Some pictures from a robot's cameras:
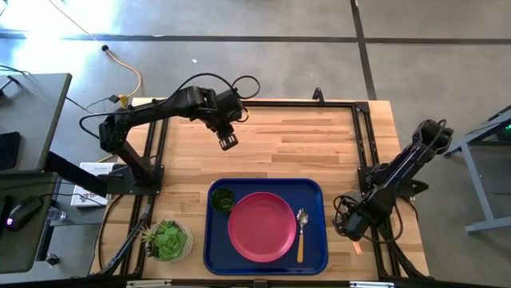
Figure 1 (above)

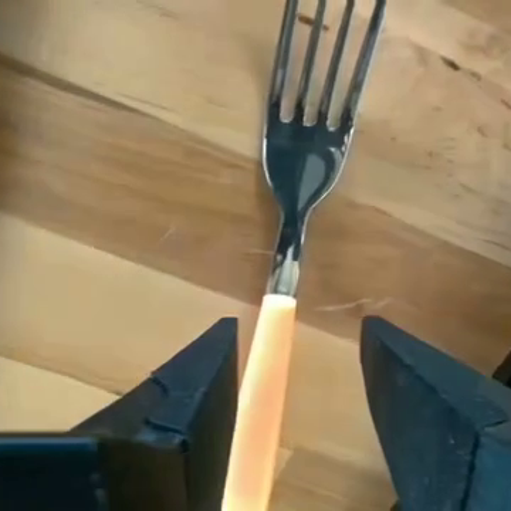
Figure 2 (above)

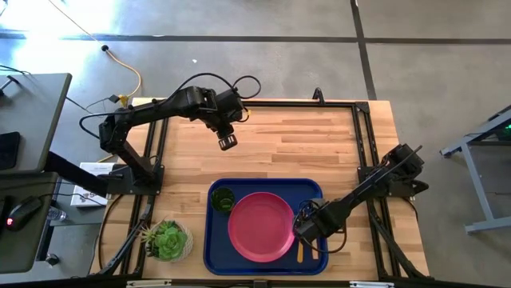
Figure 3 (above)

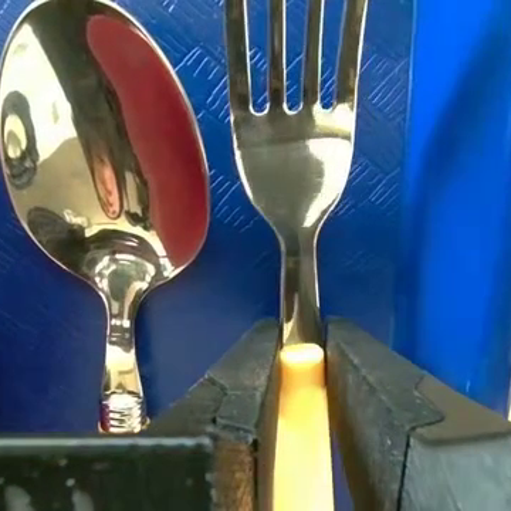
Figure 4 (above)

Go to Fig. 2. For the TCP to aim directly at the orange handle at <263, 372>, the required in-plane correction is 10 mm left and 34 mm down.
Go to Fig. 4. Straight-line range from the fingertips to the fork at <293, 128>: 47 mm.
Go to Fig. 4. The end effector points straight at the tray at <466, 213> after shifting 31 mm right and 31 mm up.
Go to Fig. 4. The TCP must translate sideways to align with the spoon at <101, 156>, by 45 mm left.
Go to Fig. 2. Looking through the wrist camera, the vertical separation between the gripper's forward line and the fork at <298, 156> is 36 mm up.
